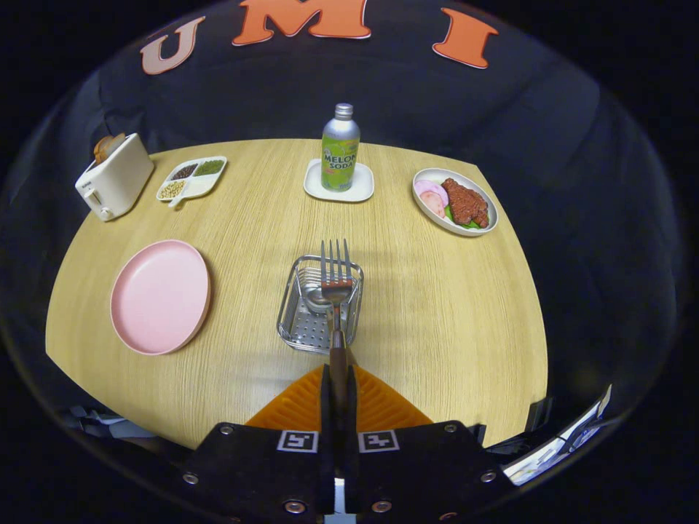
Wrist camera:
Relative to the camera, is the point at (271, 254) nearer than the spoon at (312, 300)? No
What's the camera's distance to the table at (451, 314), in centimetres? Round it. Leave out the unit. 33
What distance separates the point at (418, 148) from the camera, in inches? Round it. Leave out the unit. 25
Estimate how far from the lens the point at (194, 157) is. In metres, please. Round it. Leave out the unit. 0.51
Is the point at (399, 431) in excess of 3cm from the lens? Yes
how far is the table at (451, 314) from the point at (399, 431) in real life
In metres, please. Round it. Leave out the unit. 0.30
